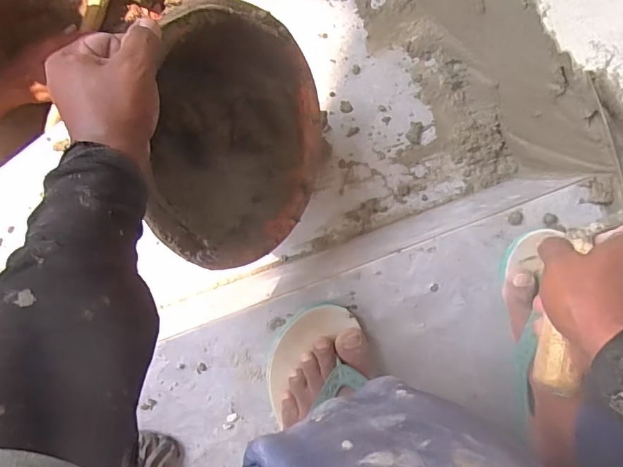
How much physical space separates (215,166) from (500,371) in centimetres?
40.8

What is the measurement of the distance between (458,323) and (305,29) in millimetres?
441

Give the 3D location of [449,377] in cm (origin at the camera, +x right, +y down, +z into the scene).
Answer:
(15.8, 16.6, 52.9)

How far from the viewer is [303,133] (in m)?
0.551

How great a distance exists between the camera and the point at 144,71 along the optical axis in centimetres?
33.3

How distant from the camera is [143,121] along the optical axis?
1.099 feet

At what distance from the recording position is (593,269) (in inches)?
12.97

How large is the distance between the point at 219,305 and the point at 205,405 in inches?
6.40

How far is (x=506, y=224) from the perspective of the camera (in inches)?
20.92

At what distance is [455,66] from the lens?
66.2 cm

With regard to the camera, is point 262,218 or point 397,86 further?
point 397,86

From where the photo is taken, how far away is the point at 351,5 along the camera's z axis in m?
0.645

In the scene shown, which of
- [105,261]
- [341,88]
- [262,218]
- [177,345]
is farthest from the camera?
[341,88]

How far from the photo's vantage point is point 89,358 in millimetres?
228

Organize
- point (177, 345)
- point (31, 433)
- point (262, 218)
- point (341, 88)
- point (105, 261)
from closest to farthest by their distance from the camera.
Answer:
point (31, 433), point (105, 261), point (177, 345), point (262, 218), point (341, 88)

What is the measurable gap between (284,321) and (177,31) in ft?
0.991

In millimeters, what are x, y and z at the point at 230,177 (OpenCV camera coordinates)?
(-95, -66, 534)

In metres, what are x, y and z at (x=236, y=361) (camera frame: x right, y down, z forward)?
(-0.080, 0.137, 0.492)

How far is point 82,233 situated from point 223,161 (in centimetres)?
28.6

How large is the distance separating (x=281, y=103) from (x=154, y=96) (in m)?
0.222

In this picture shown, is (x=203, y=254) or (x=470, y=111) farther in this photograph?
(x=470, y=111)

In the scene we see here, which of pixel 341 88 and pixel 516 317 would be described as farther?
pixel 341 88

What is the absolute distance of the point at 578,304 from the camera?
0.319 m
